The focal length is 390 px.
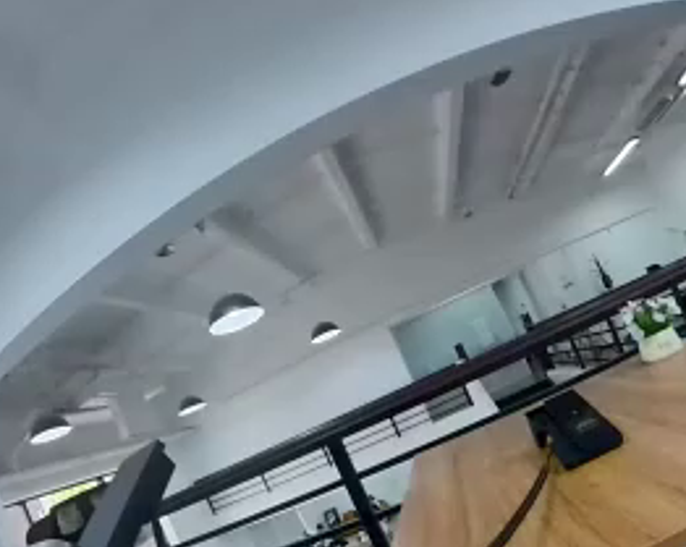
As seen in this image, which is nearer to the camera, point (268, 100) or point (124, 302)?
point (268, 100)

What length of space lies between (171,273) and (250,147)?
3690 mm

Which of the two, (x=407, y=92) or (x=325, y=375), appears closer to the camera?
(x=407, y=92)

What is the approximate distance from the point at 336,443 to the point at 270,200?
3957 mm

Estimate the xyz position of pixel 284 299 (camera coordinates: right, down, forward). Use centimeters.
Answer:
(-106.1, 45.0, 715.6)

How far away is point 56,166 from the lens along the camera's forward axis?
2.037 meters

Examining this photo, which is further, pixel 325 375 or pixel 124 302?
pixel 325 375

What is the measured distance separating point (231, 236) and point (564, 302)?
18.738ft

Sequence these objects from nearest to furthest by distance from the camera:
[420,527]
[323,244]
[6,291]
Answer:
[420,527]
[6,291]
[323,244]

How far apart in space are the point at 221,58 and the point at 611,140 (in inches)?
242.56

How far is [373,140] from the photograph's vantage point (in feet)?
15.530

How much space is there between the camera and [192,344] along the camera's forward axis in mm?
6531

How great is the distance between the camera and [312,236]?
244.64 inches

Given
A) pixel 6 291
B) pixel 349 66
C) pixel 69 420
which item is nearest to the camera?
pixel 349 66

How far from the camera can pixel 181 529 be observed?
217.77 inches

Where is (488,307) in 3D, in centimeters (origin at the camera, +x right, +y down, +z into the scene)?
(276.5, 57.1, 730.1)

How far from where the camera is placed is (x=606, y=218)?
6.530 m

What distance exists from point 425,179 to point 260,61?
4.464 meters

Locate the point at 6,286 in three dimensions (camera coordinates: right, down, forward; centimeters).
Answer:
(-194.6, -4.0, 197.1)

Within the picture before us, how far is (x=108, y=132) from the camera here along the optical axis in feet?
6.490

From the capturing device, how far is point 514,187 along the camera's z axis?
22.195 ft

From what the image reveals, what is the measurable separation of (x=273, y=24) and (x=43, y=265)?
1.689m

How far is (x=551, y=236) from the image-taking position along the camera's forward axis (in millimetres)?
6875
